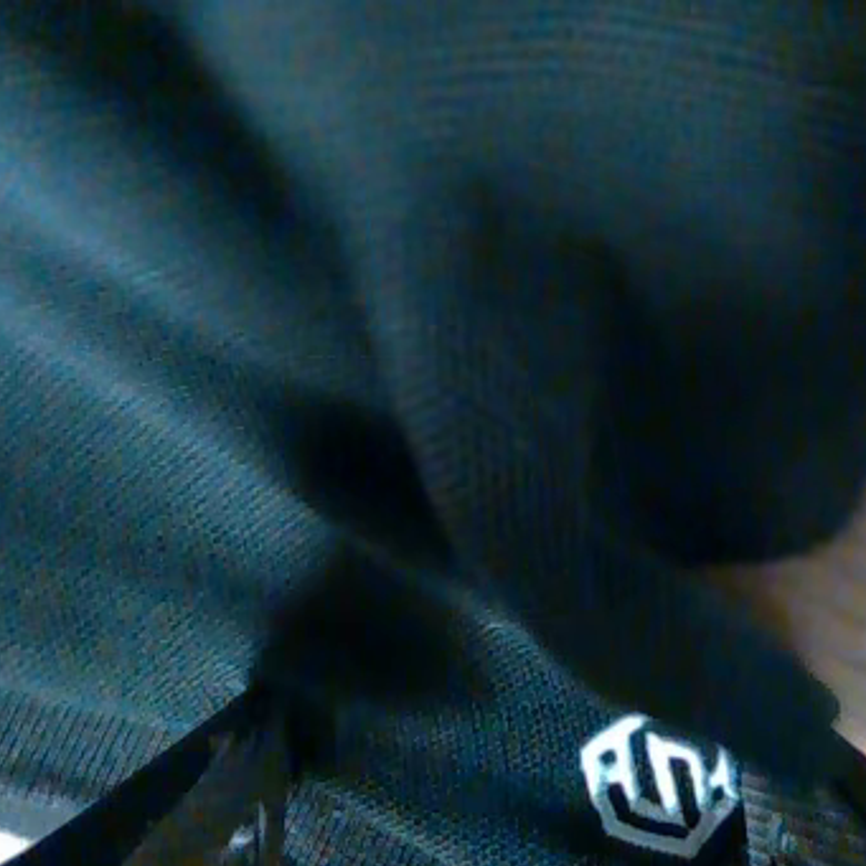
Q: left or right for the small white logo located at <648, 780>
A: right
